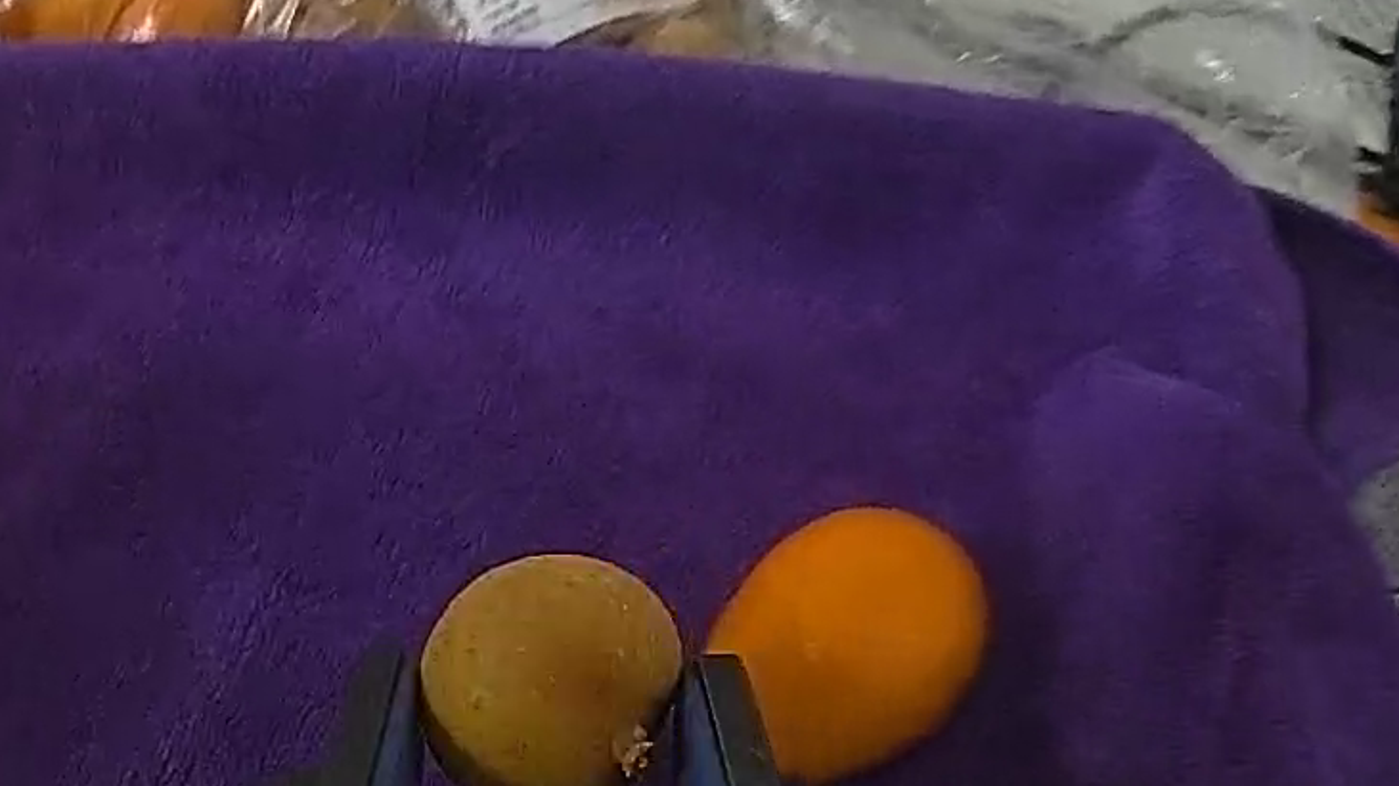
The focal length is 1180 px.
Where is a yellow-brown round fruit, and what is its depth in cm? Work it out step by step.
Pixel: (550, 710)
Opposite edges: (429, 632), (653, 730)
Size in the image = √((653 − 429)² + (730 − 632)²) = 244 px
Actual size ≈ 2.4 cm
Depth = focal length × actual size / size in the image = 1180 × 2.4 / 244 = 11.6 cm
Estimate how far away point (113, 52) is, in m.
0.227
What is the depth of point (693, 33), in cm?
23.1
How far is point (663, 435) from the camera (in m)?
0.191
